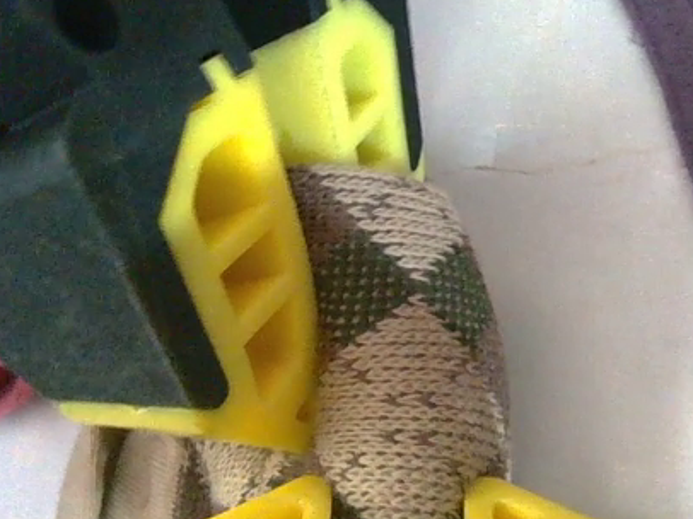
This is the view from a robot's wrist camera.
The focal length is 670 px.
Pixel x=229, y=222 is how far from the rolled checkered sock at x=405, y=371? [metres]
About 0.029m
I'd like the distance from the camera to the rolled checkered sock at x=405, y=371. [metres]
About 0.084m
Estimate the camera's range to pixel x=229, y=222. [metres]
About 0.075m
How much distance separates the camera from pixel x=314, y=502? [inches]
About 3.2in
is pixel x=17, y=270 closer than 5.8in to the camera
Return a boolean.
True
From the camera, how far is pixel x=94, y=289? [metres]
About 0.064m
